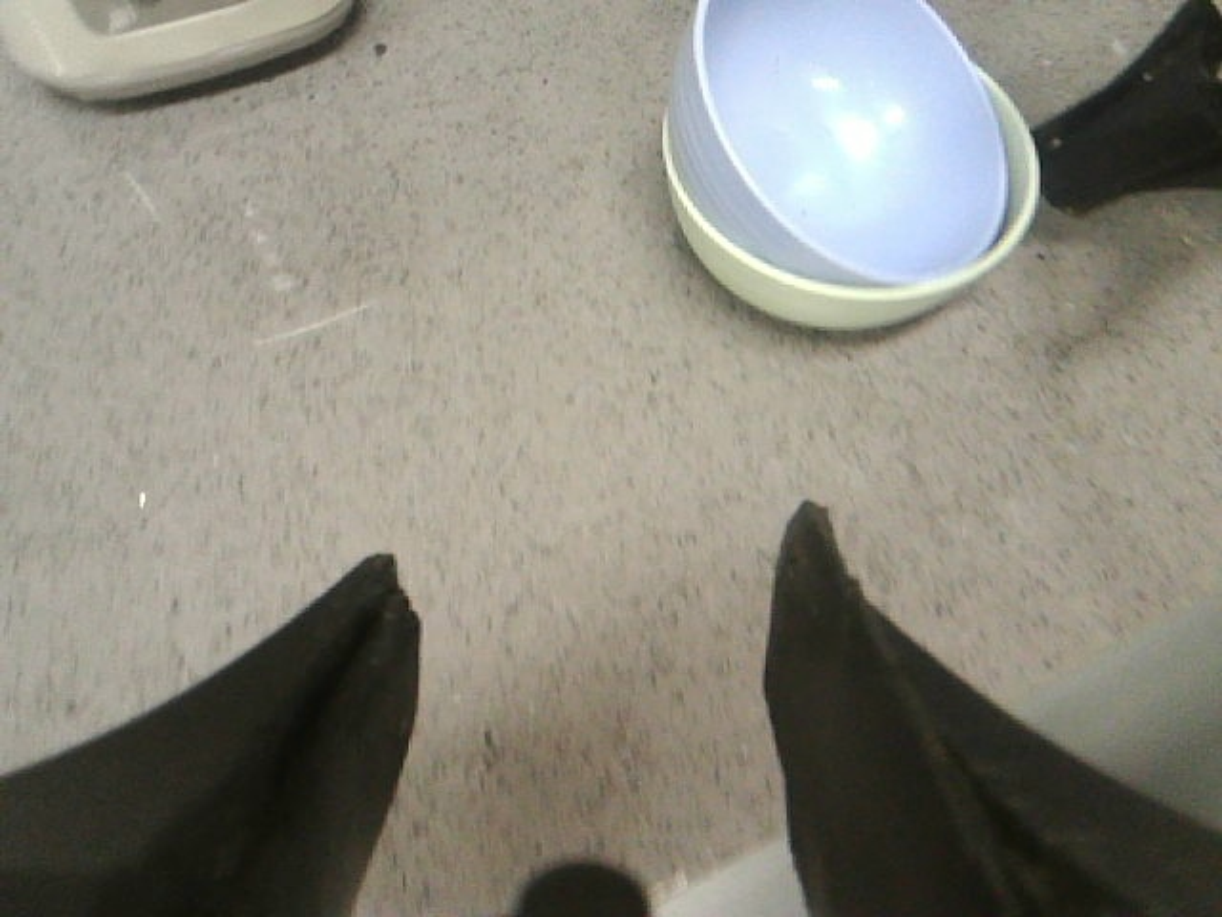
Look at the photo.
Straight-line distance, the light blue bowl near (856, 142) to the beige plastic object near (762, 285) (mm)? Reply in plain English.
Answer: Just about 113mm.
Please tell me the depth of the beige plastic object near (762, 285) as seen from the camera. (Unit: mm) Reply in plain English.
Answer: I'd say 315mm.
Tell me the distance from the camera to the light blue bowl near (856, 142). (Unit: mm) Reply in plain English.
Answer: It's 389mm away.
